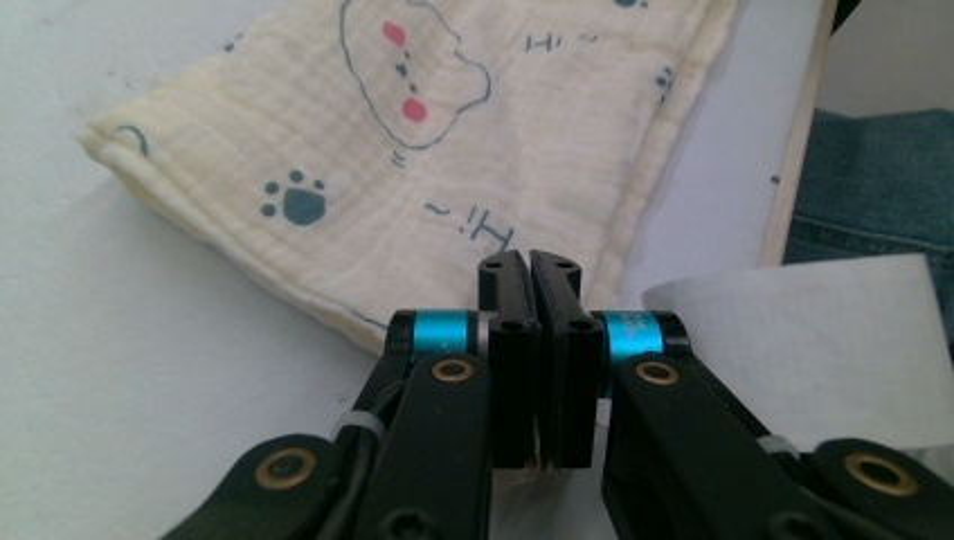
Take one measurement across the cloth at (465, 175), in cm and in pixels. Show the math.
Physical size: about 15.2 cm
Edge pixels: (118, 175), (658, 175)
Size in pixels = 658 - 118 = 540 px
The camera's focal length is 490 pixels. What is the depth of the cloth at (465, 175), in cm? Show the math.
Distance from the camera = focal length * physical size / size in pixels = 490 * 15.2 / 540 = 13.8 cm
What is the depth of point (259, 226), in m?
0.109
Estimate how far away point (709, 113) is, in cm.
17.1
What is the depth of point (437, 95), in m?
0.165
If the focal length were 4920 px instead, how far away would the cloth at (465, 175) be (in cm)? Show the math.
Distance from the camera = focal length * physical size / size in pixels = 4920 * 15.2 / 540 = 138.5 cm
